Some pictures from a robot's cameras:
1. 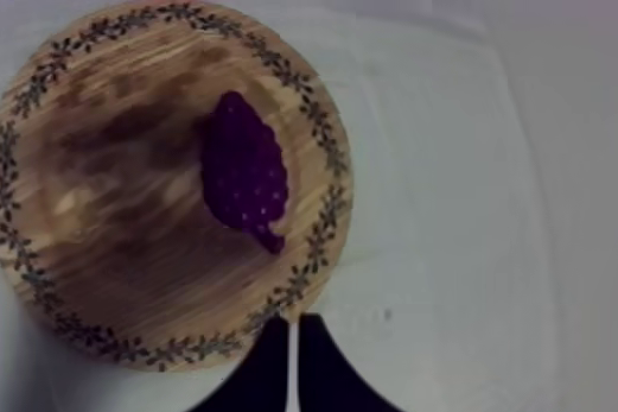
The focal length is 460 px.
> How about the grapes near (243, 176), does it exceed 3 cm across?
Yes.
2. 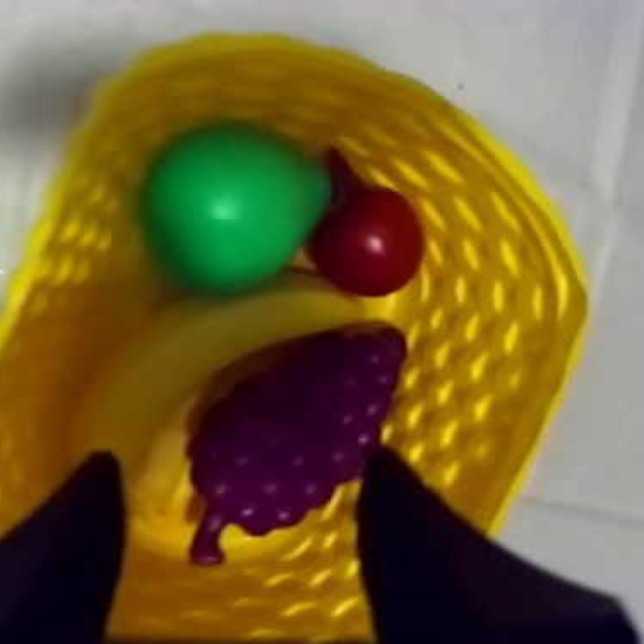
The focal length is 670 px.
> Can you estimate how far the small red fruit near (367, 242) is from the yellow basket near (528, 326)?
~7.0 cm.
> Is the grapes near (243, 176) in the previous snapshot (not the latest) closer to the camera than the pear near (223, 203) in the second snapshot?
No.
